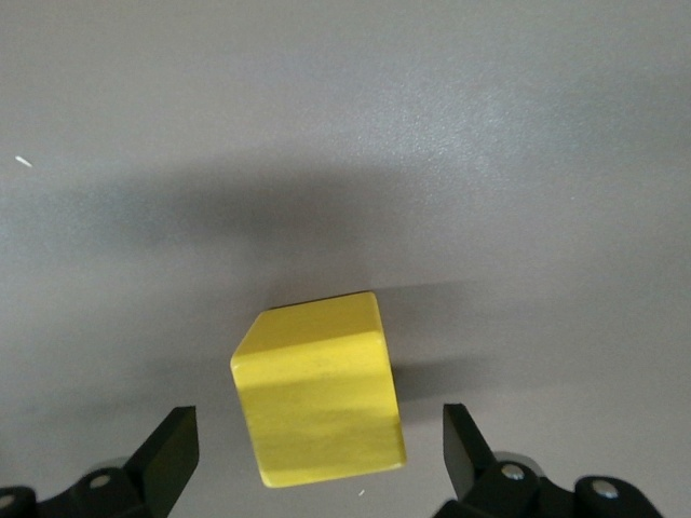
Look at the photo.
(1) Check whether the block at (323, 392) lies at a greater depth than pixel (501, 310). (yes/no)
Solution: No.
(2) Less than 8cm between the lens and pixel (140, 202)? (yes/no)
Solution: No.
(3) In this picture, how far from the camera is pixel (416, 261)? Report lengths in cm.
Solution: That's 18cm.
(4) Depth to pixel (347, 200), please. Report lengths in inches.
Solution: Close to 7in.
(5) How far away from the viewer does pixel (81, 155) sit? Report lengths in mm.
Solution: Depth: 169mm.
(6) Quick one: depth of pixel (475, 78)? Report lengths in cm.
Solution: Close to 16cm.
